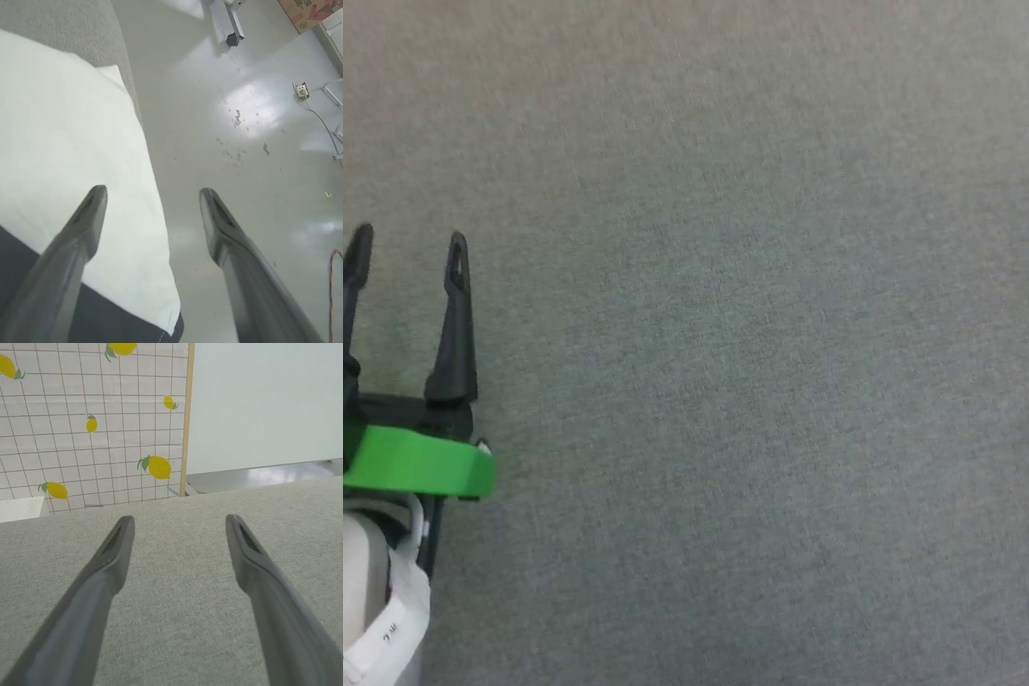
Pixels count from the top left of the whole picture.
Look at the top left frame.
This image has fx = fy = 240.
**Range to the point at (23, 301)?**
~55 millimeters.

**depth of the point at (70, 63)**
~195 millimeters.

**I need to know which is nearer the camera, the point at (51, 304) or the point at (16, 41).**
The point at (51, 304).

**quick check: the point at (52, 55) or the point at (145, 18) closer to cam?**
The point at (52, 55).

